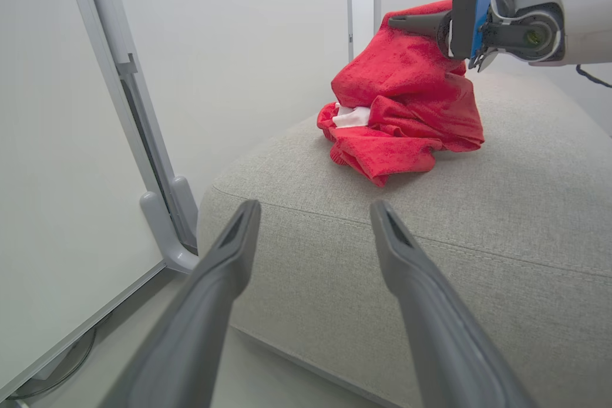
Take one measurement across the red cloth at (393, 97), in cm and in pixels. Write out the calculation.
Physical size: about 17.7 cm
Edges: (318, 116), (467, 79)
Apparent size = sqrt((467 - 318)^2 + (116 - 79)^2) = 154 px
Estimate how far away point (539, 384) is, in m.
0.225
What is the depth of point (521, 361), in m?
0.225
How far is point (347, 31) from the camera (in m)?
1.309
